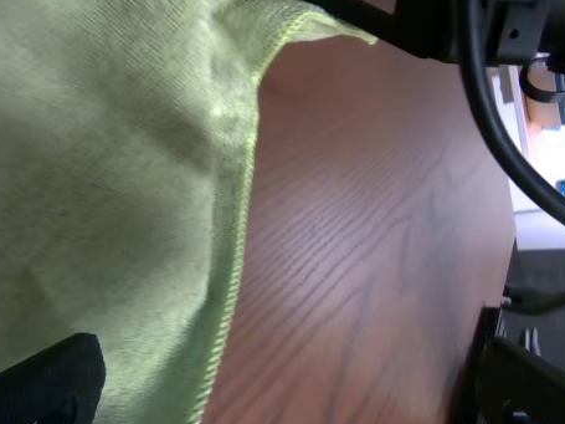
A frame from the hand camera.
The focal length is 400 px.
| less depth (the cloth at pixel 49,152 vs the spot at pixel 179,118) | The cloth at pixel 49,152. |
